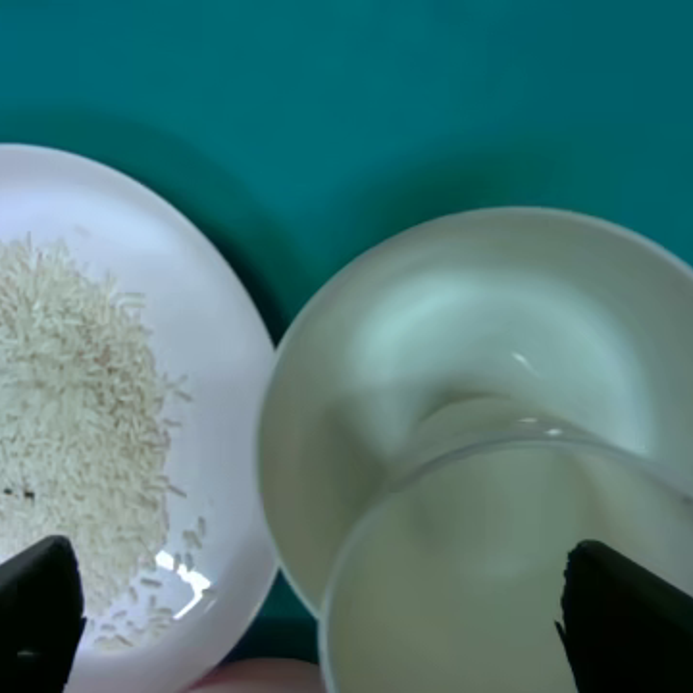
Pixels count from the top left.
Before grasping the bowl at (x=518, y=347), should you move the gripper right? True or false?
true
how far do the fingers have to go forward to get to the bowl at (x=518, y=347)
9.1 centimeters ahead.
